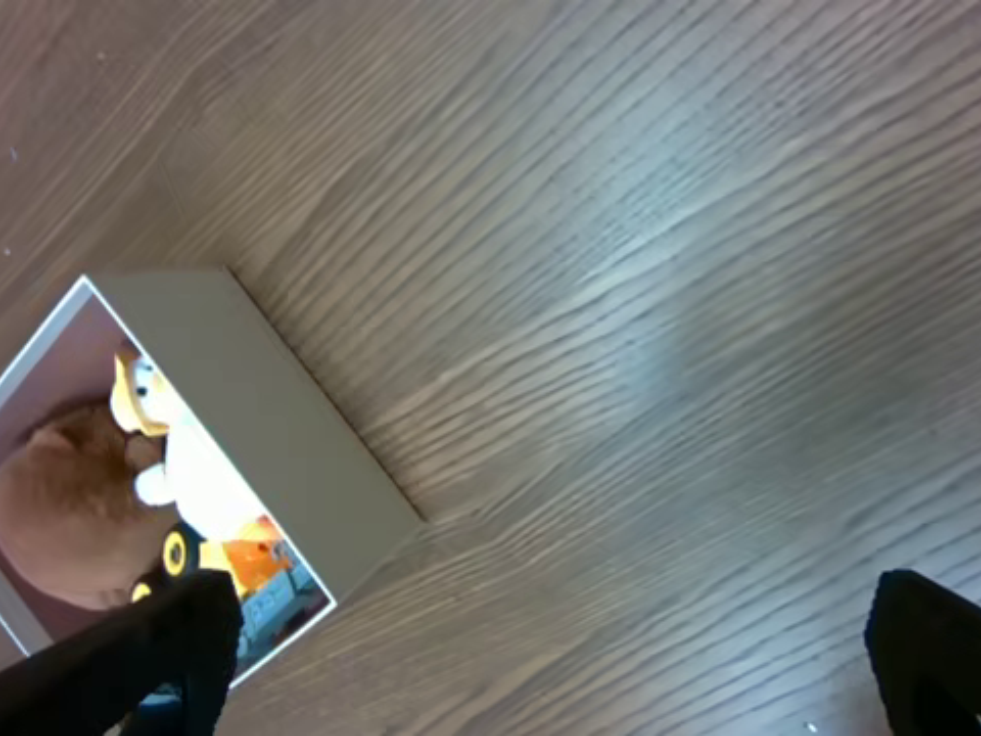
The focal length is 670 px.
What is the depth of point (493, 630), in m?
0.383
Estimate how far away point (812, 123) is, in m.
0.290
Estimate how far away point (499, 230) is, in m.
0.339
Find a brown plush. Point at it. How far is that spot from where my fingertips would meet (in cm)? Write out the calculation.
Where the fingertips would meet: at (542, 608), depth ~ 9.5 cm
Brown plush: at (74, 530), depth ~ 35.6 cm
Forward = object depth - fingertip depth = 35.6 - 9.5 = 26.1 cm
Right of the fingertips ~ -25.4 cm
Down from the fingertips ~ 5.5 cm
Distance = sqrt(forward**2 + right**2 + down**2) = sqrt(26.1**2 + (-25.4)**2 + 5.5**2) = 36.8 cm
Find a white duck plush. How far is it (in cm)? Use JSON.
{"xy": [193, 481], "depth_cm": 33.4}
